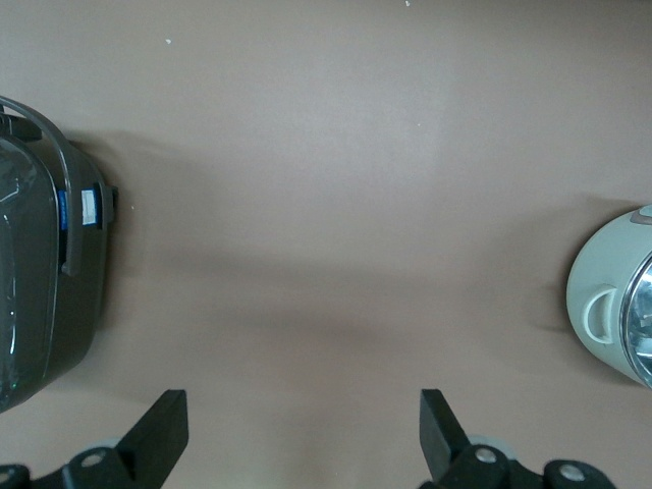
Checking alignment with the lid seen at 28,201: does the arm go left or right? left
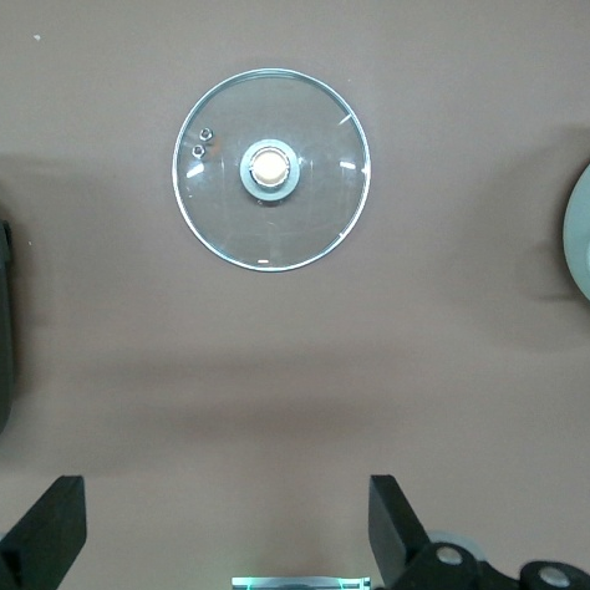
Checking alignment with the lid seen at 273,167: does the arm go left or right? right
